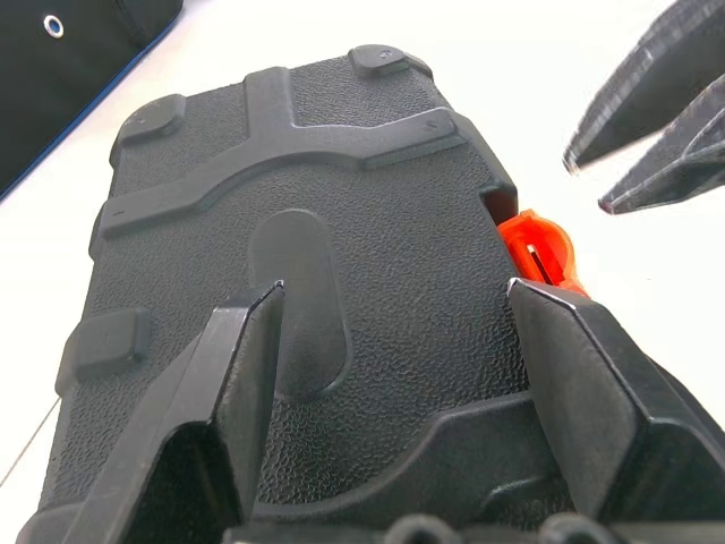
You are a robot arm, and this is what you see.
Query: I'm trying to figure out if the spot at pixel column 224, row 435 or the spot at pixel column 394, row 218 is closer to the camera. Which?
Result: the spot at pixel column 224, row 435
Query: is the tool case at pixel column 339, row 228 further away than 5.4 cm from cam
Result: yes
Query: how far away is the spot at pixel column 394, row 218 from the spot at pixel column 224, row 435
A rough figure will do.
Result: 8 cm
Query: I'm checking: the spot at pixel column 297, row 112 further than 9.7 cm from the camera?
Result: yes
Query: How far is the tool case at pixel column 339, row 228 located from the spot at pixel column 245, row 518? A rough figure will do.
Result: 8 cm
